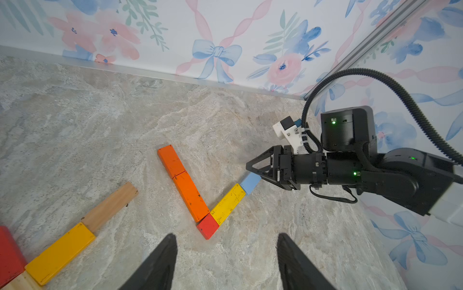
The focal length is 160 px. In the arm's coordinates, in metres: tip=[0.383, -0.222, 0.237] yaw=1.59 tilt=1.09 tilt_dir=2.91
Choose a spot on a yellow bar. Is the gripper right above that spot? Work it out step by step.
Yellow bar: at (59, 252)
Going straight down, the gripper lands at: (169, 251)
Offset right in the picture ~ -0.137 m
Offset up in the picture ~ -0.002 m
Picture right, in the arm's axes = (cos(yaw), sin(yaw)) = (cos(1.59), sin(1.59)) = (-0.019, 1.000)
Picture up, in the arm's axes = (-sin(yaw), cos(yaw)) = (-1.000, -0.019)
Move = offset right * picture right + offset up * picture up = -0.137 * (-0.019, 1.000) + (-0.002) * (-1.000, -0.019) = (0.005, -0.137) m
New position = tip + move = (0.383, -0.222) + (0.005, -0.137) = (0.388, -0.359) m
Length of the move = sqrt(0.005**2 + (-0.137)**2) = 0.137 m
Lined up (within 0.02 m)? 0.137 >= 0.02, so no
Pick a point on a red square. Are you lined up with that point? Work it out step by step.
Red square: at (207, 226)
Going straight down, the gripper lands at: (169, 251)
Offset right in the picture ~ 0.057 m
Offset up in the picture ~ 0.039 m
Picture right, in the arm's axes = (cos(yaw), sin(yaw)) = (cos(1.59), sin(1.59)) = (-0.019, 1.000)
Picture up, in the arm's axes = (-sin(yaw), cos(yaw)) = (-1.000, -0.019)
Move = offset right * picture right + offset up * picture up = 0.057 * (-0.019, 1.000) + 0.039 * (-1.000, -0.019) = (-0.040, 0.056) m
New position = tip + move = (0.383, -0.222) + (-0.040, 0.056) = (0.343, -0.166) m
Length of the move = sqrt((-0.040)**2 + 0.056**2) = 0.069 m
Lined up (within 0.02 m)? 0.069 >= 0.02, so no
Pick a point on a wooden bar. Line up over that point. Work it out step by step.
Wooden bar: at (110, 206)
Going straight down, the gripper lands at: (169, 251)
Offset right in the picture ~ -0.101 m
Offset up in the picture ~ 0.055 m
Picture right, in the arm's axes = (cos(yaw), sin(yaw)) = (cos(1.59), sin(1.59)) = (-0.019, 1.000)
Picture up, in the arm's axes = (-sin(yaw), cos(yaw)) = (-1.000, -0.019)
Move = offset right * picture right + offset up * picture up = -0.101 * (-0.019, 1.000) + 0.055 * (-1.000, -0.019) = (-0.053, -0.102) m
New position = tip + move = (0.383, -0.222) + (-0.053, -0.102) = (0.330, -0.324) m
Length of the move = sqrt((-0.053)**2 + (-0.102)**2) = 0.115 m
Lined up before moving (within 0.02 m)? 0.115 >= 0.02, so no
